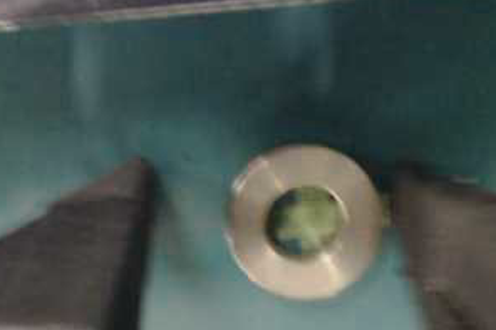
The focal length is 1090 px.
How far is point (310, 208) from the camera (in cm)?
16.8
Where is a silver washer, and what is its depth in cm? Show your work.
Pixel: (307, 223)
Edges: (230, 222), (384, 222)
Span in pixels = 384 - 230 = 154 px
True span ≈ 2.4 cm
Distance = focal length * true span / span in pixels = 1090 * 2.4 / 154 = 17.0 cm
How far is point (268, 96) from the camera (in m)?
0.165
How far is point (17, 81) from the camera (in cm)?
16.4
